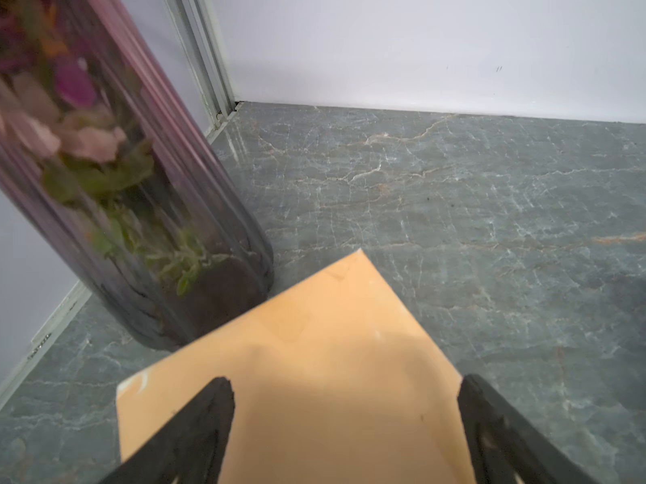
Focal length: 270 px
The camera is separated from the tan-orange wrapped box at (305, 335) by 5.0 inches.
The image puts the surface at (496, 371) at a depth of 6.5 inches.
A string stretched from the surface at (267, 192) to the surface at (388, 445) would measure 9.3 inches.
